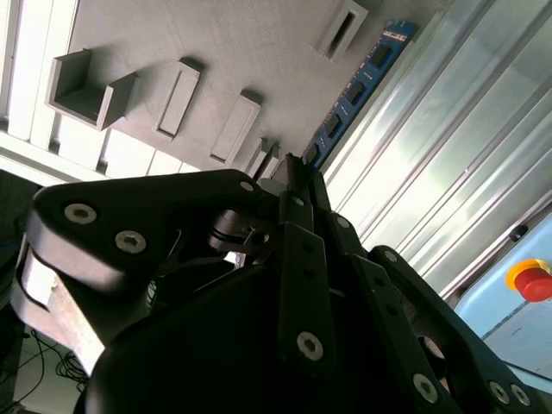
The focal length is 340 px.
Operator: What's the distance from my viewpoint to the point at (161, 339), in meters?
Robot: Looks like 0.062 m.
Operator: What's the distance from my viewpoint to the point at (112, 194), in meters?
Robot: Looks like 0.084 m.
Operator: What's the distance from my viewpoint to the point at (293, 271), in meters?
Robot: Looks like 0.085 m.
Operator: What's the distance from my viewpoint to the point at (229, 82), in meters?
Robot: Looks like 0.247 m.
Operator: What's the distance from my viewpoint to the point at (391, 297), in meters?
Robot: Looks like 0.091 m.
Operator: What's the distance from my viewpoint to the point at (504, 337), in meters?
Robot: Looks like 0.346 m.
